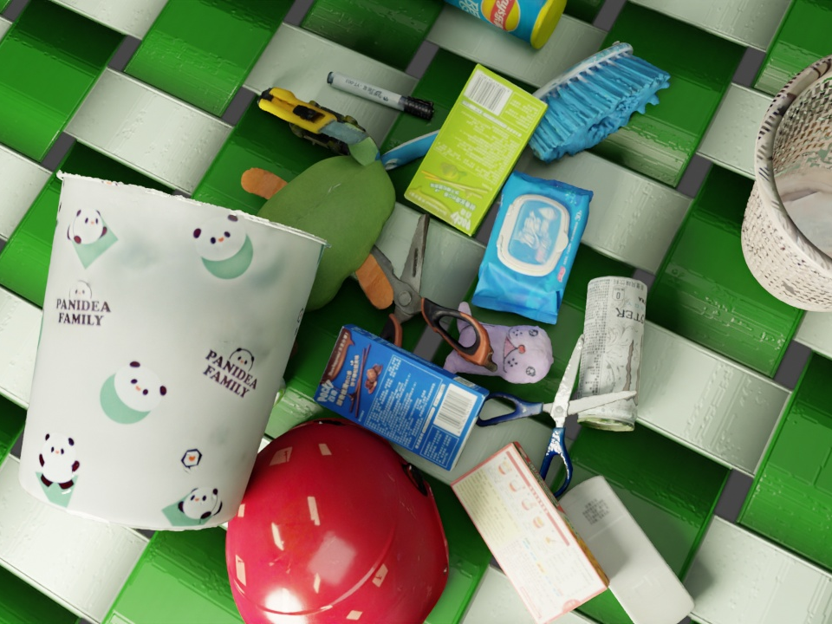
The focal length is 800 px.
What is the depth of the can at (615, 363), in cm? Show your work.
Opposite edges: (617, 276), (603, 430)
True size across the view ≈ 15.3 cm
Size in the image = √((617 − 603)² + (430 − 276)²) = 155 px
Distance = focal length × true size / size in the image = 800 × 15.3 / 155 = 79.0 cm
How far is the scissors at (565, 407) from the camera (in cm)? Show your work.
Opposite edges: (581, 335), (497, 423)
True size across the view ≈ 11.7 cm
Size in the image = √((581 − 497)² + (423 − 335)²) = 122 px
Distance = focal length × true size / size in the image = 800 × 11.7 / 122 = 76.7 cm
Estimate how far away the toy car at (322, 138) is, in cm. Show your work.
Opposite edges: (289, 126), (348, 153)
True size across the view ≈ 7.2 cm
Size in the image = √((348 − 289)² + (153 − 126)²) = 65 px
Distance = focal length × true size / size in the image = 800 × 7.2 / 65 = 88.6 cm
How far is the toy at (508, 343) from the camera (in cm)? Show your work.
Opposite edges: (447, 356), (553, 361)
True size across the view ≈ 10.7 cm
Size in the image = √((553 − 447)² + (361 − 356)²) = 106 px
Distance = focal length × true size / size in the image = 800 × 10.7 / 106 = 80.8 cm
